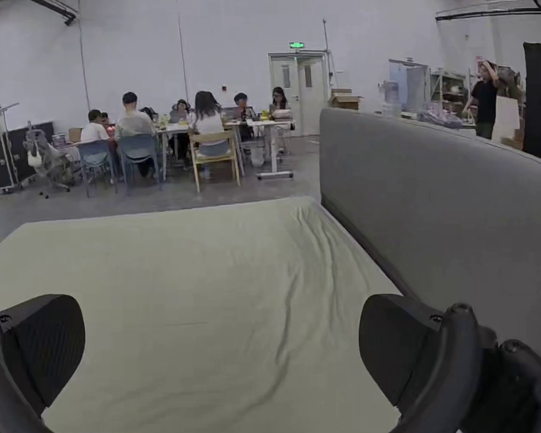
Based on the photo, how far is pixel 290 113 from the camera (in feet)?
10.155

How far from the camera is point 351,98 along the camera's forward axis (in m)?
5.530

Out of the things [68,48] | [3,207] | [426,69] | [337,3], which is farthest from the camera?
[426,69]

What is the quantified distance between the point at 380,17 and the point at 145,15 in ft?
21.359

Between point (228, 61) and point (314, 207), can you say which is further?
point (228, 61)

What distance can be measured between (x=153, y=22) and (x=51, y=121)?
146.95 inches

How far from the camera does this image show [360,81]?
6017 millimetres

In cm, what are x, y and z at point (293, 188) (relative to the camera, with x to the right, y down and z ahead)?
(29.3, -34.4, 304.8)

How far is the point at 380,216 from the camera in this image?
2.825 feet

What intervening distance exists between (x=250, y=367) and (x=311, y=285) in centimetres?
35.0

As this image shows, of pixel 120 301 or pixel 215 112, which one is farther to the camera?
pixel 215 112

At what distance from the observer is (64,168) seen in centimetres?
315.6

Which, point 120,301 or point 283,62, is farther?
point 283,62

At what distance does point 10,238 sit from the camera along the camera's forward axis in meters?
0.946

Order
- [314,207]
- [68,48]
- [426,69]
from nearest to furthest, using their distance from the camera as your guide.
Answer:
[314,207] → [68,48] → [426,69]

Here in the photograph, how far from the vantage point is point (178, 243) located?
1.054 metres

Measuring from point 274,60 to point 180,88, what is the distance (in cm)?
243.7

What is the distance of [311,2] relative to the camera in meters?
4.741

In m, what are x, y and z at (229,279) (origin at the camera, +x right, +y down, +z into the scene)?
(-0.138, 0.224, 0.855)

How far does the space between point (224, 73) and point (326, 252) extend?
18.201 feet

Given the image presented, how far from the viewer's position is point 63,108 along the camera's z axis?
168.56 inches

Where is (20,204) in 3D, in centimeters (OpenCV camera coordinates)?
(-415.5, -3.0, 268.0)

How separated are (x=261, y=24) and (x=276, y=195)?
4.754 metres
